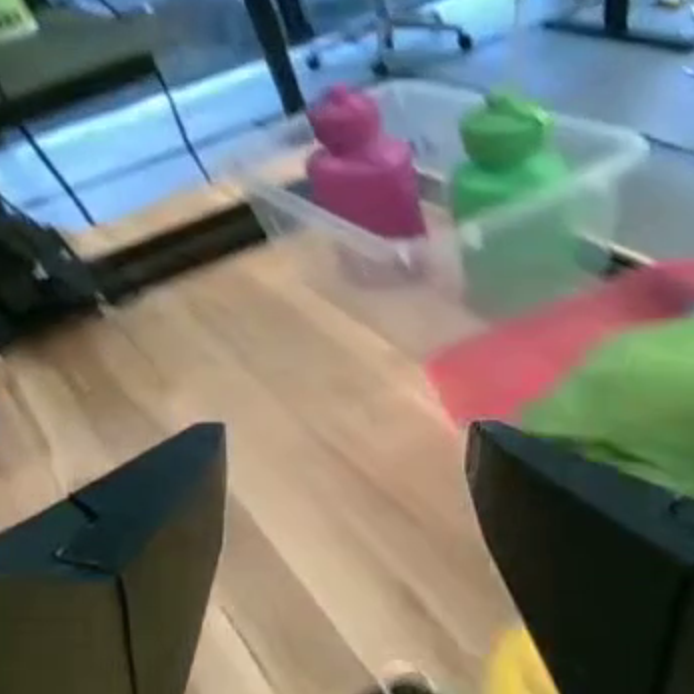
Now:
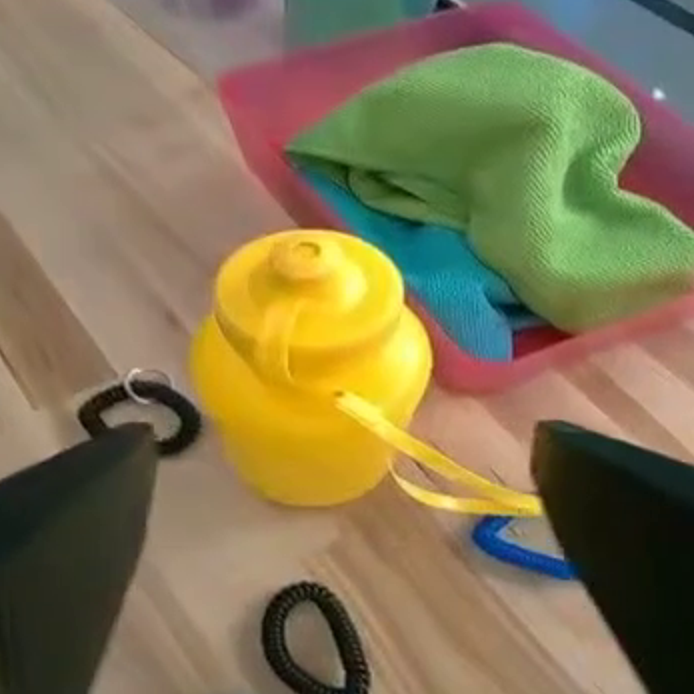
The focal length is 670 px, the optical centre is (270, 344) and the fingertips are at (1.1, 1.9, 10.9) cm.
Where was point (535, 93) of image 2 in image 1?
out of view
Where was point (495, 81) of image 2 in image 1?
out of view
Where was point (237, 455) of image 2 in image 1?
out of view
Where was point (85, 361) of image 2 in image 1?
[335, 659]
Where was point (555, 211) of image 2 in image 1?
out of view
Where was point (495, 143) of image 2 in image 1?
out of view
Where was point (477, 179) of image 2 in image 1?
out of view
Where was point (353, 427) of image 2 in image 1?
out of view
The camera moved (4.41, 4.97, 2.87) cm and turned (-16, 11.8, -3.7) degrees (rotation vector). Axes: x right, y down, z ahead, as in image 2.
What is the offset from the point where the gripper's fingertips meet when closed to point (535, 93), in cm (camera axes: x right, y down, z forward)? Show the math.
Same point in image 1: out of view, so can't triangulate
Estimated depth ≈ 30.9 cm
Right of the camera = (x - centre x) · depth / focal length = (535 - 270) · 30.9 / 670 = 12.2 cm
Down from the camera = (y - centre y) · depth / focal length = (93 - 344) · 30.9 / 670 = -11.6 cm
Offset = (right, down, depth) - fingertips = (12.2, -11.6, 30.9) - (1.1, 1.9, 10.9) = (11.1, -13.5, 20.0) cm
Would closing now pinch that exact spot? no
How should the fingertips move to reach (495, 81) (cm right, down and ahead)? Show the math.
Same point in image 1: out of view, so can't triangulate
Estimated depth ≈ 31.4 cm
Right of the camera ≈ 10.6 cm
Down from the camera ≈ -12.5 cm
Offset = (right, down, depth) - fingertips = (10.6, -12.5, 31.4) - (1.1, 1.9, 10.9) = (9.5, -14.4, 20.5) cm
Would closing now pinch that exact spot? no
